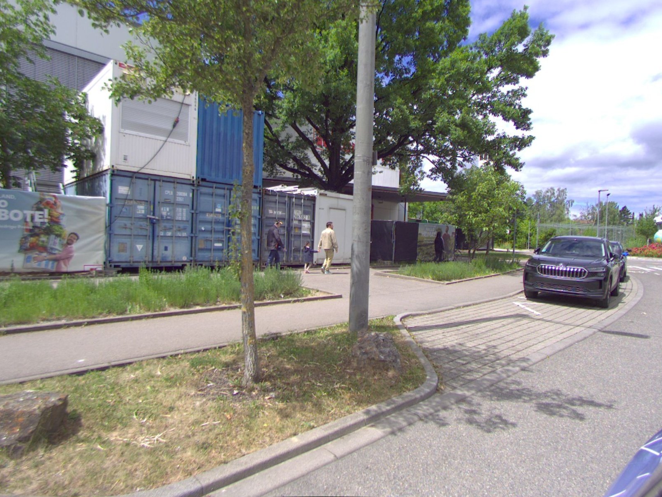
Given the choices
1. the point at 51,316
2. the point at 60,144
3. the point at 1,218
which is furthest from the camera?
the point at 60,144

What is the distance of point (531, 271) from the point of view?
10.4 m

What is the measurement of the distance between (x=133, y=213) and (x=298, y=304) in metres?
6.34

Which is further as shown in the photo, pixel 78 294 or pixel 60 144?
pixel 60 144

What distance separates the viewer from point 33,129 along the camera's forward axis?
35.4 feet

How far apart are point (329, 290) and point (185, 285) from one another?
339 centimetres

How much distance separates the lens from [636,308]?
9644mm

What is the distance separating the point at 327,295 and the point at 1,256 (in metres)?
7.61

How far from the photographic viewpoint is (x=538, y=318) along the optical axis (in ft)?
25.8

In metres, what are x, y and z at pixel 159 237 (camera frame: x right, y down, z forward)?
(-5.00, -0.32, 11.88)

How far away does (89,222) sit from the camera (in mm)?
10597

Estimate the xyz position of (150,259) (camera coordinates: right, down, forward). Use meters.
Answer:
(-5.20, 0.30, 11.73)

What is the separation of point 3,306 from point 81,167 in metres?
8.86

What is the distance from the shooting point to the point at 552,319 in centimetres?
788

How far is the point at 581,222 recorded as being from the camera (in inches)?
2839

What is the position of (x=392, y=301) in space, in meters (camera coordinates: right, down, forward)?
(1.29, 1.07, 8.71)

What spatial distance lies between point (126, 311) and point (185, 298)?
929 mm

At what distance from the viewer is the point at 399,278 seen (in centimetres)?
1289

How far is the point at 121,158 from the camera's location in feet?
36.4

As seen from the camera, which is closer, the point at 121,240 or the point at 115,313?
the point at 115,313

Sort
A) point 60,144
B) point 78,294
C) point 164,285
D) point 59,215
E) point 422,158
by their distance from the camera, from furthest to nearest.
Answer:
point 422,158 > point 60,144 > point 59,215 > point 164,285 > point 78,294

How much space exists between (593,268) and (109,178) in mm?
12188

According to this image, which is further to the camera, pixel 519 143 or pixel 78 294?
pixel 519 143
